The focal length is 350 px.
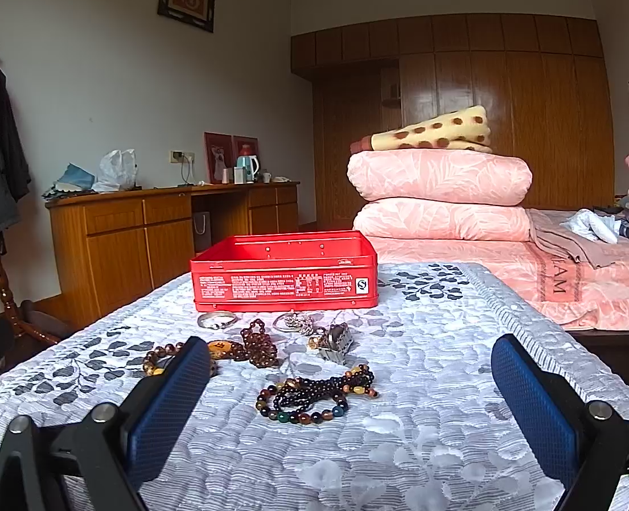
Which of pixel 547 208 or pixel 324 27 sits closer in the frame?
pixel 547 208

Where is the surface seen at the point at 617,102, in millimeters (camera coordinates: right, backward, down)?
(2947, -2220, -1497)

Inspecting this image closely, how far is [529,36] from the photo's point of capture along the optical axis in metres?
2.641

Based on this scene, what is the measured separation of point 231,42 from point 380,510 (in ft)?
11.826

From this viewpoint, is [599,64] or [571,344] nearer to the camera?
[571,344]

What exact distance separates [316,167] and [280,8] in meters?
2.162

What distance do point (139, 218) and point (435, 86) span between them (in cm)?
311.1

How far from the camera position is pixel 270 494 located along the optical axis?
0.505ft

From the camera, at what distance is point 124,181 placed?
1.702 m

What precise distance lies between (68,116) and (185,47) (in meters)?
1.249

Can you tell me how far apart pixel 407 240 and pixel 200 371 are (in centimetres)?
110.6

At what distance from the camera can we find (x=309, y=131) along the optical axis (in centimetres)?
444.3

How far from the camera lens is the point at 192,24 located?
2.366 meters

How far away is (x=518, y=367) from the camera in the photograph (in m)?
0.083

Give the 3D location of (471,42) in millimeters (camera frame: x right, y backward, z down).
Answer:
(1618, -2947, -2264)

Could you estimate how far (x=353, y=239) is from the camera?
648mm

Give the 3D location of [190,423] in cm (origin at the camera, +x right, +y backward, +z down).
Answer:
(-9.0, -21.6, 11.8)

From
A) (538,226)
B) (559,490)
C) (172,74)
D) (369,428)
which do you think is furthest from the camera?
(172,74)

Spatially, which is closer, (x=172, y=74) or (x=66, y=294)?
(x=66, y=294)

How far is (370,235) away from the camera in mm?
1237

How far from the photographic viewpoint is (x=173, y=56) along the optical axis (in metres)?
2.297

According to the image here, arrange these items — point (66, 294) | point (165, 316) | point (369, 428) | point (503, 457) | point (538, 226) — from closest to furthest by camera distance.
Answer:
1. point (503, 457)
2. point (369, 428)
3. point (165, 316)
4. point (538, 226)
5. point (66, 294)

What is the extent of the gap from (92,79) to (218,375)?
2300 mm
